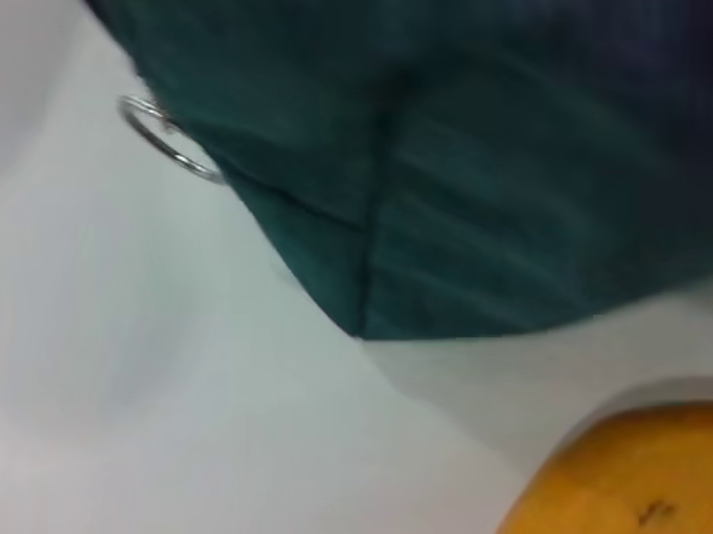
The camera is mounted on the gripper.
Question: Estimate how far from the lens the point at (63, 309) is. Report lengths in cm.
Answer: Maybe 25.6 centimetres.

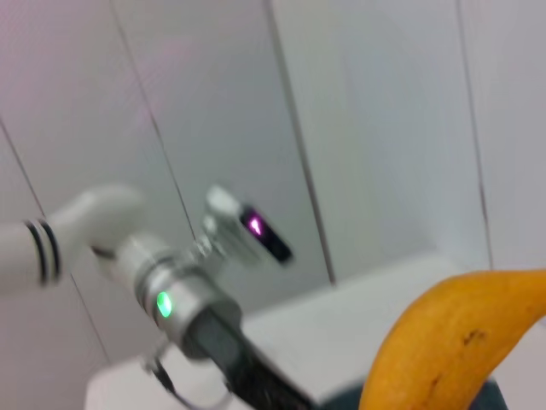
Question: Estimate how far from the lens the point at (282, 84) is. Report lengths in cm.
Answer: Maybe 139.3 centimetres.

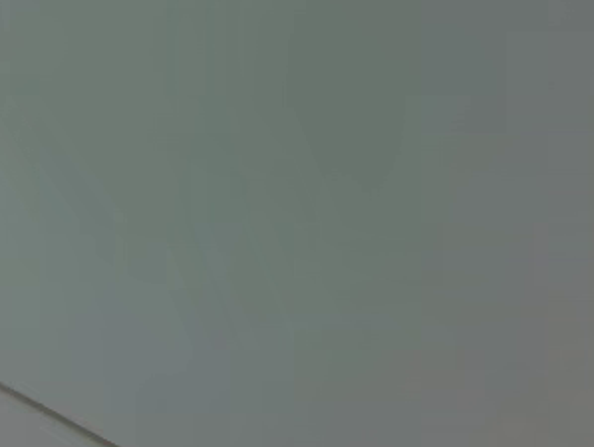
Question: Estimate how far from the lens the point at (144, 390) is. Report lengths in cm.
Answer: Maybe 51.8 centimetres.

